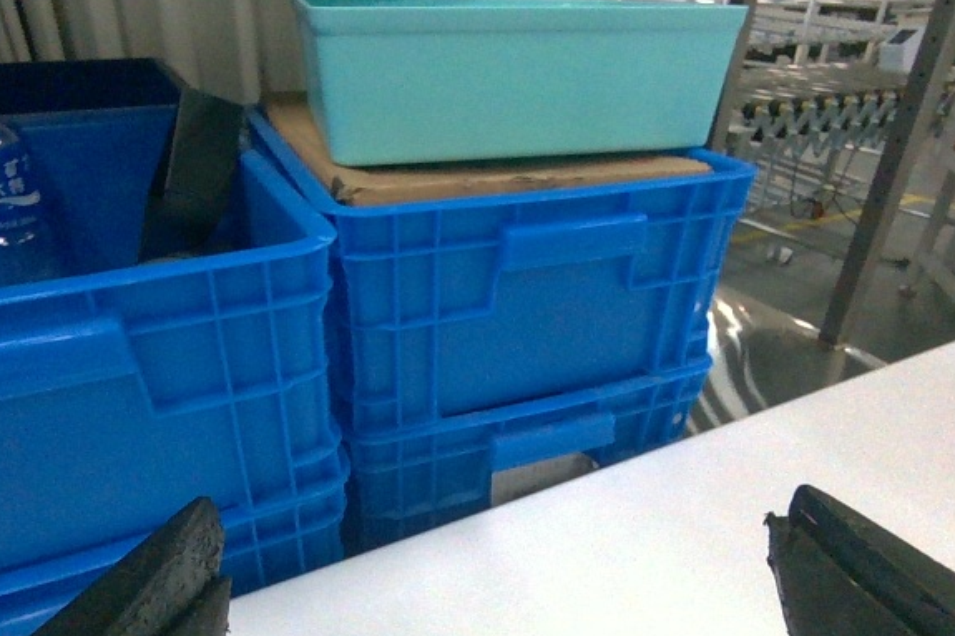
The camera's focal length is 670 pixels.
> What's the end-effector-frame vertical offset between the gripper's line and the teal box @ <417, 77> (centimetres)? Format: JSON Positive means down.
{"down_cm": -1.3}
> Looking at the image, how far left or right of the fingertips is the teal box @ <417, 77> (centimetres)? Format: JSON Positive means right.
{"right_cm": -2.3}
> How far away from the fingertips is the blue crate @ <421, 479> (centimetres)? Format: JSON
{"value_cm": 39.5}
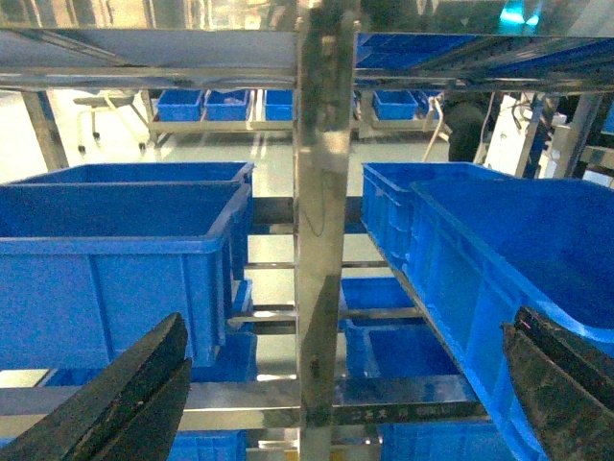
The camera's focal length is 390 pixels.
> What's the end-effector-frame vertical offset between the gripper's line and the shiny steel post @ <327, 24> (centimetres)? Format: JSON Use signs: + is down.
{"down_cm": -6.4}
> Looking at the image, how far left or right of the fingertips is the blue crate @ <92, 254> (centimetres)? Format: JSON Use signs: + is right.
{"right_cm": -24.2}
